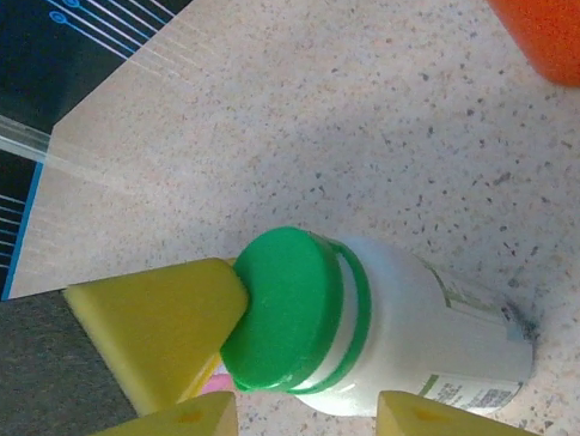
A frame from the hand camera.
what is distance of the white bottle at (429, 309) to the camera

119 millimetres.

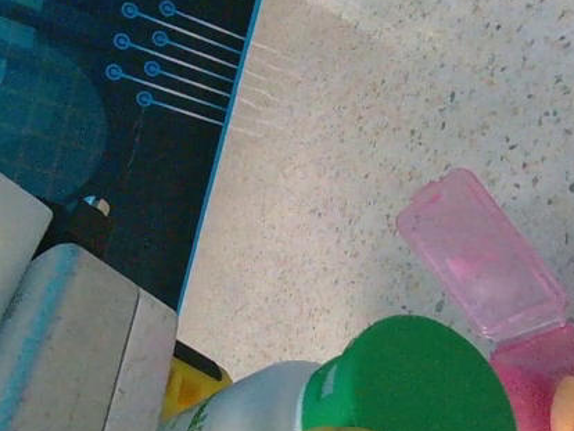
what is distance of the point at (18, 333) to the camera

75 millimetres.

